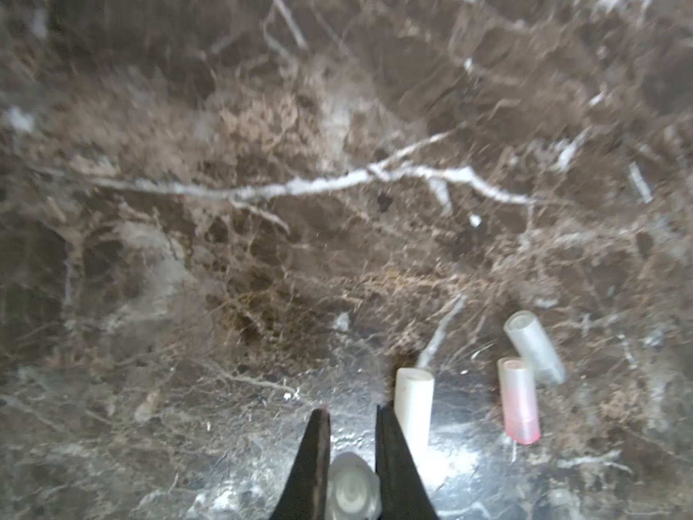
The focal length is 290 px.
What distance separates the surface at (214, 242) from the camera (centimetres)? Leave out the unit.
12.1
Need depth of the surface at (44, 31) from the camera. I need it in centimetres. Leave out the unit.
10.6
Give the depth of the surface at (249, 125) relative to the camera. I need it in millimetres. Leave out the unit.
123
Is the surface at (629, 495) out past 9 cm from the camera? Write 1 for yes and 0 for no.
1
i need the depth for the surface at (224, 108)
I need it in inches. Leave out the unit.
4.7
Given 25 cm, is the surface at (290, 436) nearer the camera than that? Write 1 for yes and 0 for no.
1
